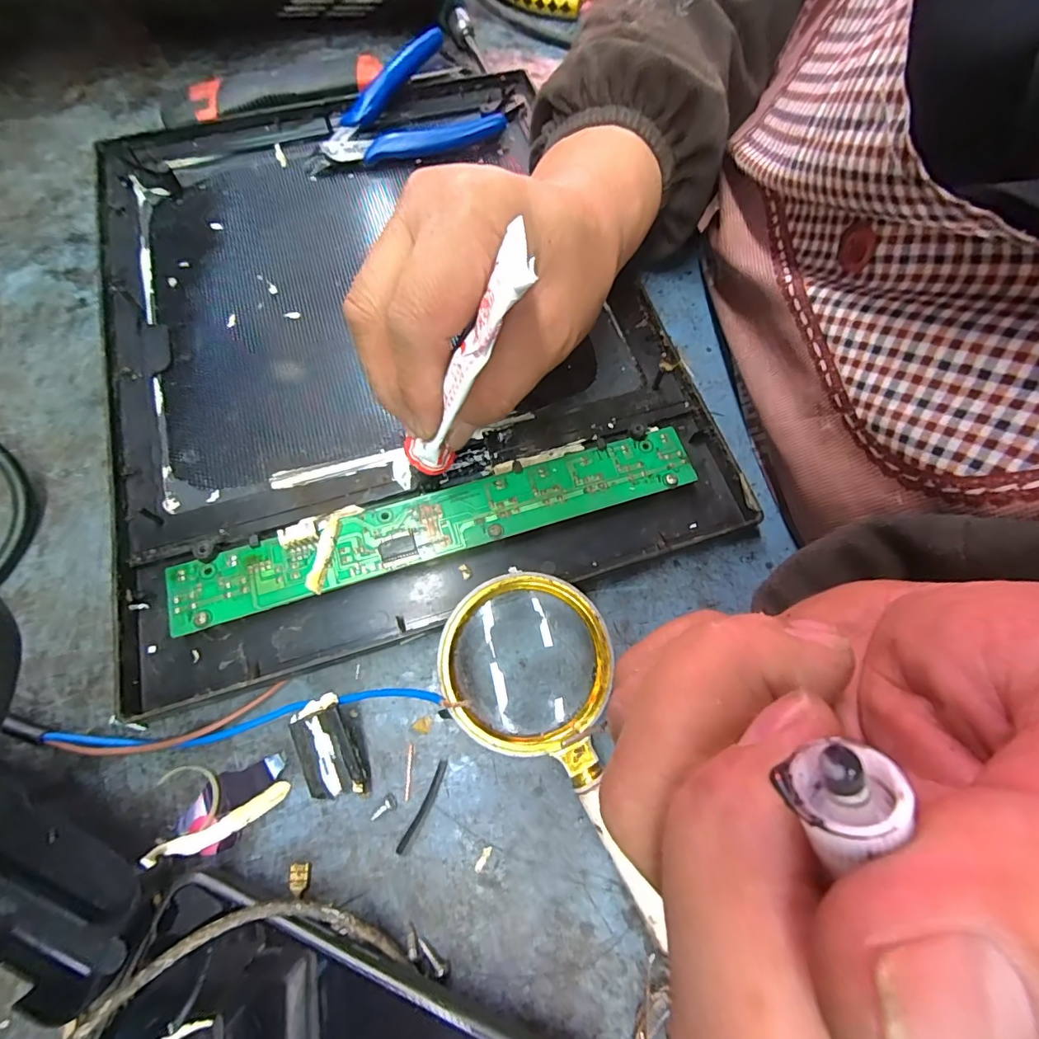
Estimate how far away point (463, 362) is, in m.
0.180
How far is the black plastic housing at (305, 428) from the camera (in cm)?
27.6
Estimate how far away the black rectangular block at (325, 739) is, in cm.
19.5
